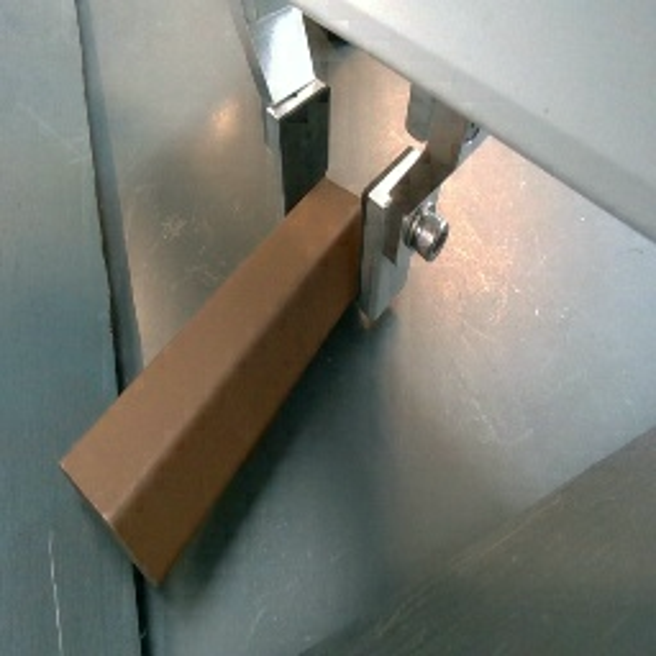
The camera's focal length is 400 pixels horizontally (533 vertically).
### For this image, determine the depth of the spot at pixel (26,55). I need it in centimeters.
19.0 centimeters

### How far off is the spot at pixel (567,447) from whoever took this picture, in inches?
4.8 inches

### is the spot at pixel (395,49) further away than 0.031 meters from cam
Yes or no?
yes

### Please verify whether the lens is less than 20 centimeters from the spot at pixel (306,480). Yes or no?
yes

